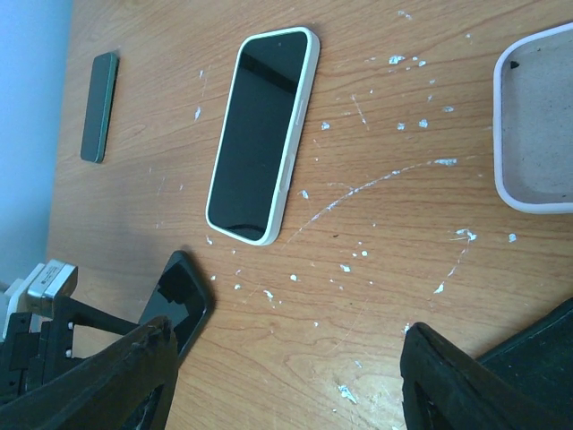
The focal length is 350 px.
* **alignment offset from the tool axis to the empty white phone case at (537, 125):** 10 centimetres to the right, 4 centimetres up
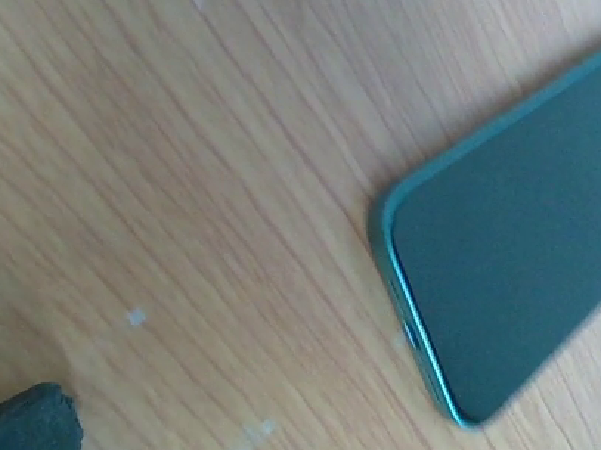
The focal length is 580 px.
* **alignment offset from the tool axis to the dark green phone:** 5 centimetres to the right, 0 centimetres up
